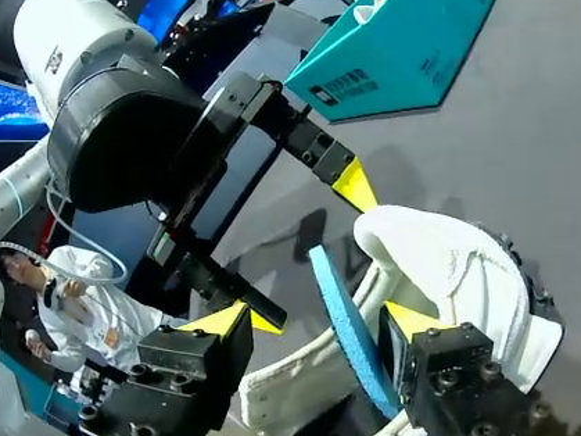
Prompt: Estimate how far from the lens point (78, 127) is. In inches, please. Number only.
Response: 3.6

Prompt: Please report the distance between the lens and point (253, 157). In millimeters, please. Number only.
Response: 2480

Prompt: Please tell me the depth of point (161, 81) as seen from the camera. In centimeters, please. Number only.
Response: 13.6

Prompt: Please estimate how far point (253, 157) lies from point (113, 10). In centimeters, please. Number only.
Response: 236.1

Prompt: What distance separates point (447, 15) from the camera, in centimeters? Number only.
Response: 28.9

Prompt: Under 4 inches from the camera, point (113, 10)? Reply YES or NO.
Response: NO

